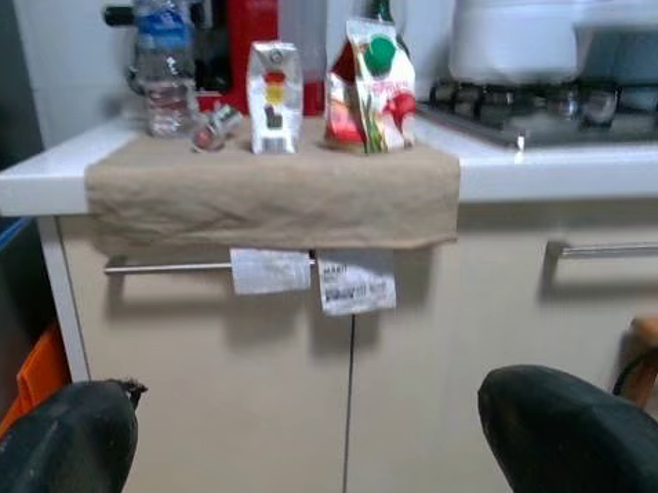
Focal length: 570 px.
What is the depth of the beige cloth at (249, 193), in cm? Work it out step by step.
Physical size ~ 32.4 cm
Opposite edges: (87, 198), (458, 188)
Apparent size = sqrt((458 - 87)**2 + (198 - 188)**2) = 371 px
Depth = focal length * physical size / apparent size = 570 * 32.4 / 371 = 49.8 cm
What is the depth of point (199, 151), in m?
0.556
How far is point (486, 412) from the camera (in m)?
0.103
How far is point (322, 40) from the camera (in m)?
0.815
